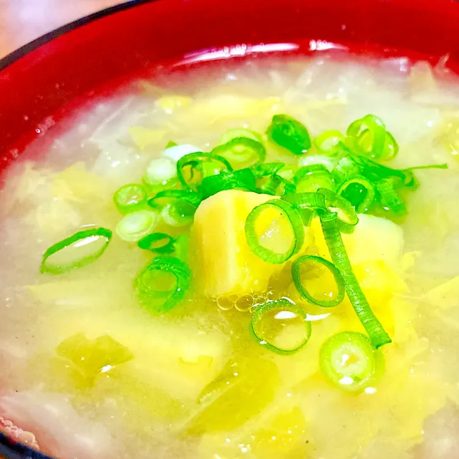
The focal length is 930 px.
Report the longest visible dimension of the green onion ring at (74, 245). (in millimetres)
15 millimeters
The green onion ring at (74, 245) and the chopped scallion garnish at (351, 281): distance?
A) 54 millimeters
B) 30 millimeters
A) 54 millimeters
Find the distance between the green onion ring at (74, 245) and the camera.
A) 98 millimeters
B) 172 millimeters
B) 172 millimeters
What's the range from the camera to the chopped scallion garnish at (351, 281)?
A) 227 millimeters
B) 152 millimeters
B) 152 millimeters
